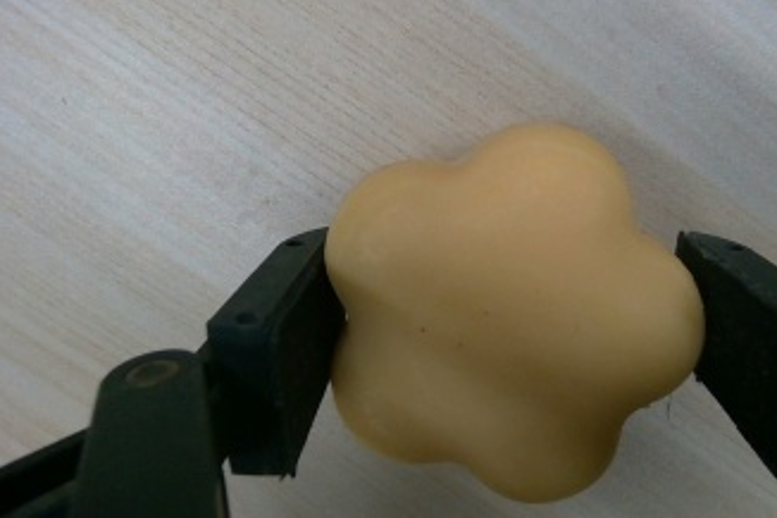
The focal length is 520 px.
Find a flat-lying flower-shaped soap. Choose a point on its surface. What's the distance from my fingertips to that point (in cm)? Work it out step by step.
Where the fingertips would meet: at (502, 261), depth ≈ 11.2 cm
Flat-lying flower-shaped soap: at (523, 333), depth ≈ 7.4 cm
Forward = object depth - fingertip depth = 7.4 - 11.2 = -3.8 cm
Right of the fingertips ≈ 0.0 cm
Down from the fingertips ≈ 0.8 cm
Straight-line distance = √(forward² + right² + down²) = √((-3.8)² + 0.0² + 0.8²) = 3.9 cm
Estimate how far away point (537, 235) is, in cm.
7.3
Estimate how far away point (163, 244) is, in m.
0.115
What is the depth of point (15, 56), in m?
0.109
